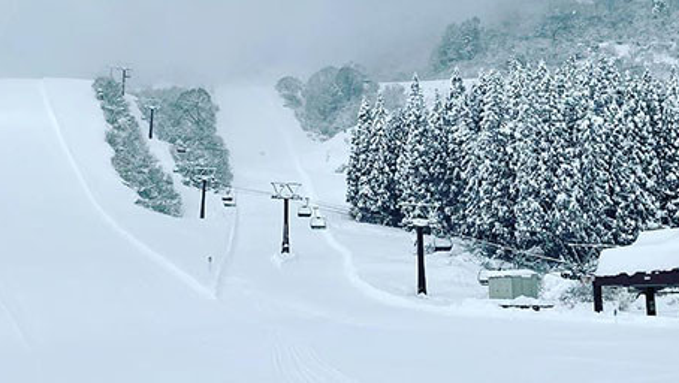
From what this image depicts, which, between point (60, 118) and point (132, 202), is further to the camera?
point (60, 118)

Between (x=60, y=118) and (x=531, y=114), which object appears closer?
(x=531, y=114)

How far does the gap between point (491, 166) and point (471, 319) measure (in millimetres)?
24230

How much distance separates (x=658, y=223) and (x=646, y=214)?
4.26ft

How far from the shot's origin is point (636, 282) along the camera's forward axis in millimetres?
31463

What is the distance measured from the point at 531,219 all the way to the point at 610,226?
18.1 ft

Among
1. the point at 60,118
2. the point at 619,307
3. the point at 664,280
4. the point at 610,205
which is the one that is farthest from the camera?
the point at 60,118

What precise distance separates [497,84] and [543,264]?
1509 centimetres

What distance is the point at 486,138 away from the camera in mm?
52036

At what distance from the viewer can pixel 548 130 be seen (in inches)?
1910

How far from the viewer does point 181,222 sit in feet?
174

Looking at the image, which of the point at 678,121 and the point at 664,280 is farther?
the point at 678,121

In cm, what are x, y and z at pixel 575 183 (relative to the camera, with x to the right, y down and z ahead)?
(1422, -52, 4693)

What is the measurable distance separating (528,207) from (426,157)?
1343cm

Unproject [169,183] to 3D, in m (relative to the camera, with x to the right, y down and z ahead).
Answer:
(-15.76, -0.76, 69.69)

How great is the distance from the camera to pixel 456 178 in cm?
5784

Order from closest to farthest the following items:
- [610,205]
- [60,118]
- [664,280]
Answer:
[664,280] → [610,205] → [60,118]

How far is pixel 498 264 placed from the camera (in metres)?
49.5

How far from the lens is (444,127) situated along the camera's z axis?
61012mm

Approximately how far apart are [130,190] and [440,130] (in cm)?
2468

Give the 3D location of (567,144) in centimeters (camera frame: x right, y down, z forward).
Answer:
(1426, -298, 4852)

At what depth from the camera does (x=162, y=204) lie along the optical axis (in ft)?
204

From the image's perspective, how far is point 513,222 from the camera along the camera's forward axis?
4990 centimetres
